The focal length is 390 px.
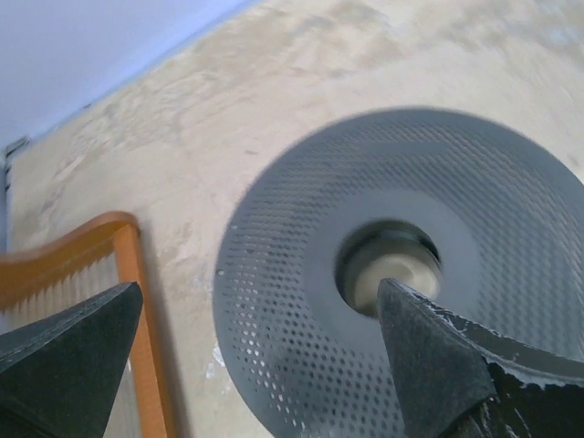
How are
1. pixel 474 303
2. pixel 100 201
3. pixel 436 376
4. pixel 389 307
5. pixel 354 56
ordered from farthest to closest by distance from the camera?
pixel 100 201
pixel 354 56
pixel 474 303
pixel 389 307
pixel 436 376

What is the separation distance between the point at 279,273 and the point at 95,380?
0.402 feet

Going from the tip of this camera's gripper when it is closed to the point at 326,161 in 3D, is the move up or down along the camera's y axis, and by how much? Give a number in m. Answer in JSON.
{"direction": "up", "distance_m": 0.061}

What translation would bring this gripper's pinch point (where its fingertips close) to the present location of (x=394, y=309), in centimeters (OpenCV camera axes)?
(4.6, 0.3, -1.8)

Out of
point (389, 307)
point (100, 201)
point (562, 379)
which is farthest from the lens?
point (100, 201)

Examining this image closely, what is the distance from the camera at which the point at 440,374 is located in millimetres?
94

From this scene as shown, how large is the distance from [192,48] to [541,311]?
0.421 metres

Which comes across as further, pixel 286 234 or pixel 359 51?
pixel 359 51

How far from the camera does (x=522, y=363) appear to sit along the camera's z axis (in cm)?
7.2

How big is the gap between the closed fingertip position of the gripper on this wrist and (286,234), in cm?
8.3

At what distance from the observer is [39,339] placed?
0.085 metres

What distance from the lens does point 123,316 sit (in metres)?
0.128

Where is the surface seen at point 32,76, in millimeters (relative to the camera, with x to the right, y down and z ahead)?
(-306, -168, 449)

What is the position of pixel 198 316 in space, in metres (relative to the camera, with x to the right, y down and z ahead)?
(-0.072, 0.075, 0.300)

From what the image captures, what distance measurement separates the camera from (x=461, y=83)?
0.308 metres

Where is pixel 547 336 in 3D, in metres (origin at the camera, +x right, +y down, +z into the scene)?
(0.108, 0.049, 0.167)

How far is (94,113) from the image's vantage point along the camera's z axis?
45.5 centimetres

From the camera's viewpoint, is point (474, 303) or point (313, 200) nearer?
point (474, 303)

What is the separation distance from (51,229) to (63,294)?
8.5 centimetres

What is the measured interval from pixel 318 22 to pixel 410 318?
1.164 ft

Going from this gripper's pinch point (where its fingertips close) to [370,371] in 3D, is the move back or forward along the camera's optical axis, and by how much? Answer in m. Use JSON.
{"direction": "forward", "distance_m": 0.036}

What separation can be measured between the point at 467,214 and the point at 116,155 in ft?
1.157

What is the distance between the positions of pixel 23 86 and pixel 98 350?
0.477 metres

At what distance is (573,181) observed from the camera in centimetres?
18.8

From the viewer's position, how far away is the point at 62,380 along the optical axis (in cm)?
9.1

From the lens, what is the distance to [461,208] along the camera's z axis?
20.2cm

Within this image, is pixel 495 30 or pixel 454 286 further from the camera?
pixel 495 30
